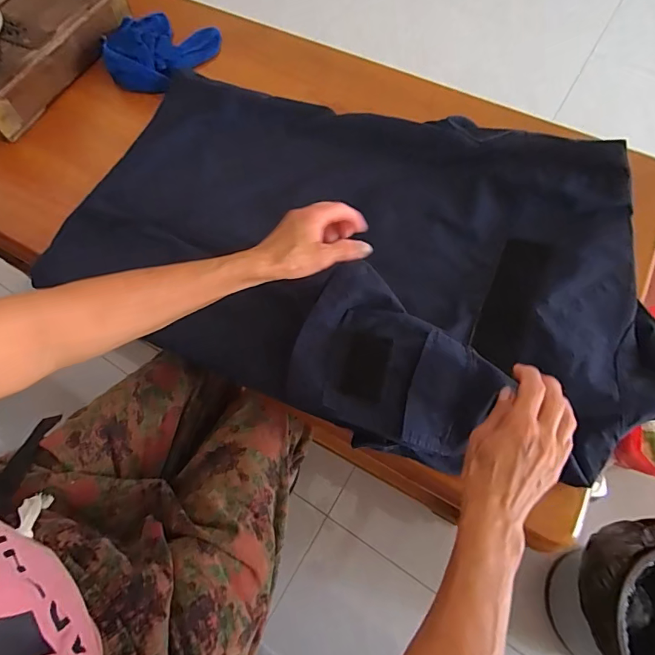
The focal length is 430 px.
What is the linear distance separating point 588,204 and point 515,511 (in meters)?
0.385

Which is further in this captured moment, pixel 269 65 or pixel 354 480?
pixel 354 480

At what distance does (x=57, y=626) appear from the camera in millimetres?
256

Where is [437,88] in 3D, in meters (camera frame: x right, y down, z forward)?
(0.176, -0.388, 0.689)

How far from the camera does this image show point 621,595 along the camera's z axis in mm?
607

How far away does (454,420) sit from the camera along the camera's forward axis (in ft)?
1.514

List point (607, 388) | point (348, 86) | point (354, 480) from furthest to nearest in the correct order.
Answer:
point (354, 480) > point (348, 86) > point (607, 388)

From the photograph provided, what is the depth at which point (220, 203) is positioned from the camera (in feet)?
1.956

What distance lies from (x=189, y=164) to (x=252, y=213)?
12.8 centimetres

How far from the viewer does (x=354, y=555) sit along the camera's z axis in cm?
108.2

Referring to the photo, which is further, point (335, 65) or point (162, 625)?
point (335, 65)

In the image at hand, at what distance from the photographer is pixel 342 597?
0.985 metres

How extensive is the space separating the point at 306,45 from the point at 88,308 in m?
0.643

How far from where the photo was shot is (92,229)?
57.8 cm

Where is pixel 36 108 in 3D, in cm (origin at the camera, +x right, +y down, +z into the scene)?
(-49.0, -36.9, 68.7)

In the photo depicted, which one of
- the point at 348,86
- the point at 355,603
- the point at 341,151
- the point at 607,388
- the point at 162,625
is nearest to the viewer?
the point at 162,625

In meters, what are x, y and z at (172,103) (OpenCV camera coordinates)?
(-0.249, -0.362, 0.668)

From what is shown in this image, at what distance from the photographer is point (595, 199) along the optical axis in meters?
0.527

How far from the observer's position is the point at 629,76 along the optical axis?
4.054 ft

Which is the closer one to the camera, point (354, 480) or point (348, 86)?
point (348, 86)

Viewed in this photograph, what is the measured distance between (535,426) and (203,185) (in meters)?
0.508

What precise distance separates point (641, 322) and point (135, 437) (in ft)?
1.988

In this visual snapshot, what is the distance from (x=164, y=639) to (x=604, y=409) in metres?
0.466
